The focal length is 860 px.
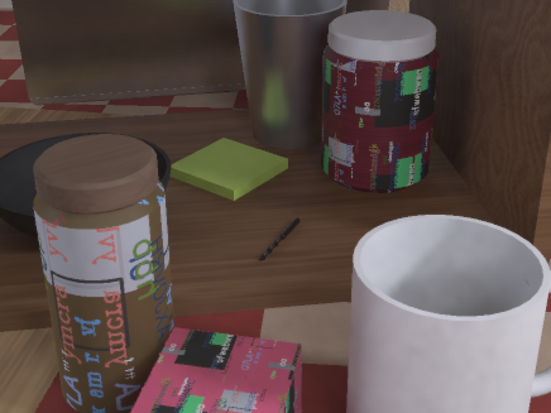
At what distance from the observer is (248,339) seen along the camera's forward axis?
0.418 metres

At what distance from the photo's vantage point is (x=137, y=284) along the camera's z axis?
0.394m

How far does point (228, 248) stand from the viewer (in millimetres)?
550

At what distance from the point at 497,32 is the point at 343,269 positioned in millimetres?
179

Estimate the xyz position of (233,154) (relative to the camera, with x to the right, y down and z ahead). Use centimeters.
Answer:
(-3.2, -3.9, 65.0)

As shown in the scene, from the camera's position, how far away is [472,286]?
416mm

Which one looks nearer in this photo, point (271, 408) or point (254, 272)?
point (271, 408)

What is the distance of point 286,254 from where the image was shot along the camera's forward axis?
54.3 centimetres

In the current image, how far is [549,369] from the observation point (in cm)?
41.8

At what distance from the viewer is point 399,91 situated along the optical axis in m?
0.570

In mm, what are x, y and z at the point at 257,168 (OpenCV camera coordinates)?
(-13, -28, 630)

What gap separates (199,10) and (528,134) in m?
0.353

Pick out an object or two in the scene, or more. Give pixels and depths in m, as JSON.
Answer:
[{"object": "jar", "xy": [378, 100], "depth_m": 0.572}, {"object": "box", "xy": [212, 412], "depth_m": 0.374}, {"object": "mug", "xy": [445, 366], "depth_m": 0.347}, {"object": "cup", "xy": [286, 59], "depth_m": 0.633}]

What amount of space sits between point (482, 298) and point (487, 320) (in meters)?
0.082

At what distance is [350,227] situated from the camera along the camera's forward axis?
0.571 m

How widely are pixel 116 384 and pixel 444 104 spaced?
1.170 feet
